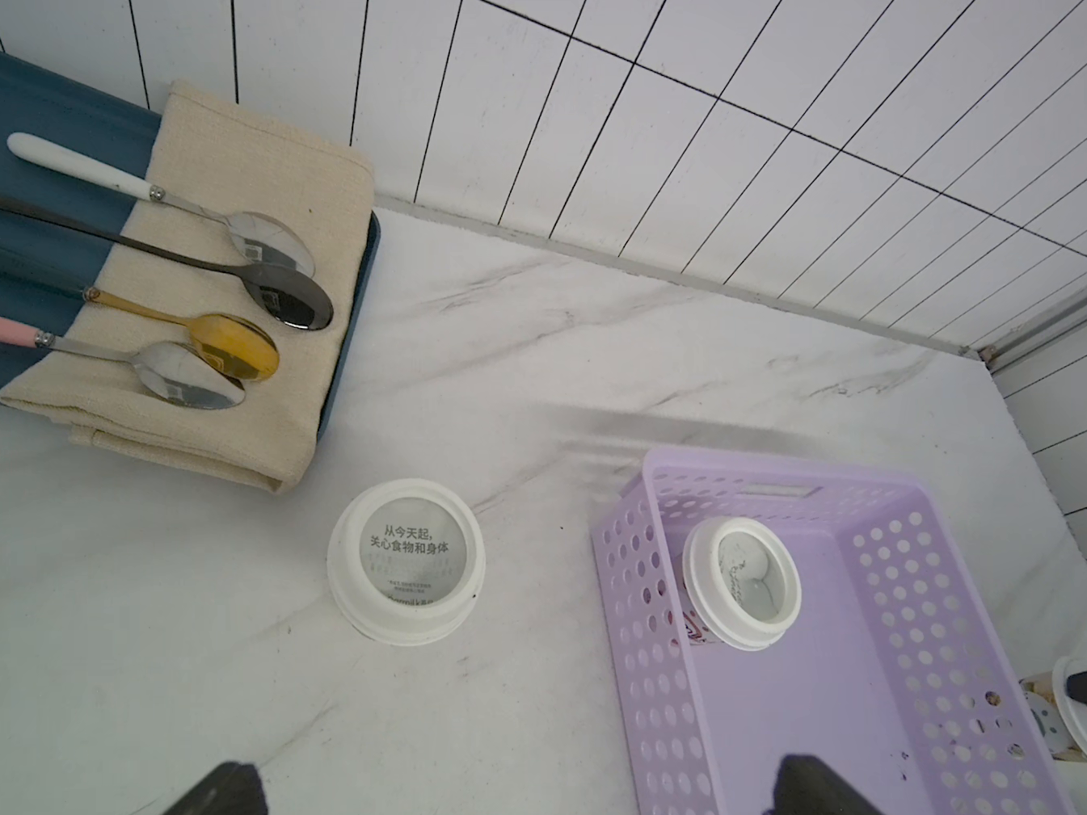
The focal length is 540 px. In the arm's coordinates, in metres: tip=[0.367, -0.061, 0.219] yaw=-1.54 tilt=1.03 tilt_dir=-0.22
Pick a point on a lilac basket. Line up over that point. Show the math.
Lilac basket: pixel (882, 689)
Where the gripper would land: (338, 790)
Error right in the image ≈ 0.389 m
Error up in the image ≈ 0.063 m
Image right, in the arm's axes = (cos(yaw), sin(yaw)) = (cos(-1.54), sin(-1.54)) = (0.031, -1.000)
Image up, in the arm's axes = (-sin(yaw), cos(yaw)) = (1.000, 0.031)
Move = error right × image right + error up × image up = 0.389 × (0.031, -1.000) + 0.063 × (1.000, 0.031) = (0.075, -0.387) m
Goal = tip + move = (0.367, -0.061) + (0.075, -0.387) = (0.442, -0.448) m
Distance to move = √(0.075² + (-0.387)²) = 0.394 m
Lined up to begin with (within 0.02 m)? 0.394 ≥ 0.02, so no
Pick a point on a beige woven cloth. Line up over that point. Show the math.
Beige woven cloth: pixel (230, 157)
Where the gripper would land: (338, 790)
Error right in the image ≈ -0.122 m
Error up in the image ≈ 0.343 m
Image right, in the arm's axes = (cos(yaw), sin(yaw)) = (cos(-1.54), sin(-1.54)) = (0.031, -1.000)
Image up, in the arm's axes = (-sin(yaw), cos(yaw)) = (1.000, 0.031)
Move = error right × image right + error up × image up = -0.122 × (0.031, -1.000) + 0.343 × (1.000, 0.031) = (0.339, 0.133) m
Goal = tip + move = (0.367, -0.061) + (0.339, 0.133) = (0.706, 0.072) m
Distance to move = √(0.339² + 0.133²) = 0.364 m
Lined up to begin with (within 0.02 m)? 0.364 ≥ 0.02, so no
